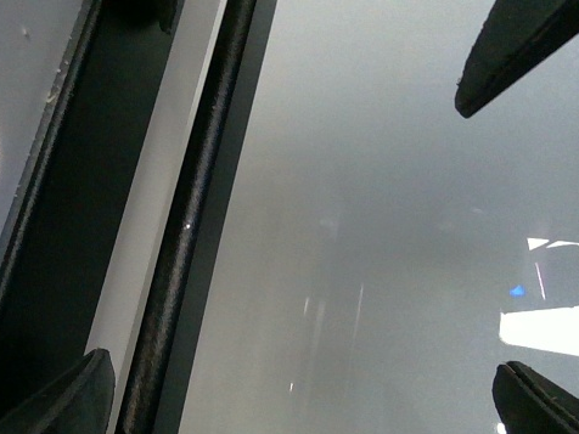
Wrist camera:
**How much do the fingers need to go left or right to get in line with the handle at (190, 240)? Give it in centimetres.**
2.1 cm left, more or less.

**Does the hand have to go higher or lower in its camera image to point at the handle at (190, 240)?**
Shift up.

**From the tips of the fingers, how far forward along the approach axis is the handle at (190, 240)? Give it in centimetres.**
That'd be 0.6 cm.

